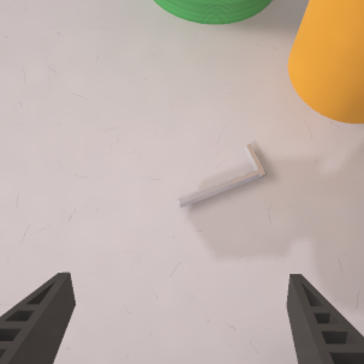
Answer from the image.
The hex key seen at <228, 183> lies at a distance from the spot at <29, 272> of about 0.100 m.
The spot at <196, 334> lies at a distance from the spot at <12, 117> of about 0.142 m.
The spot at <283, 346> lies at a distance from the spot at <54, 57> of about 0.189 m.
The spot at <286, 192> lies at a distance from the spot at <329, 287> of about 0.049 m.
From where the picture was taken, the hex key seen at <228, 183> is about 0.192 m away.
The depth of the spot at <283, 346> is 0.167 m.
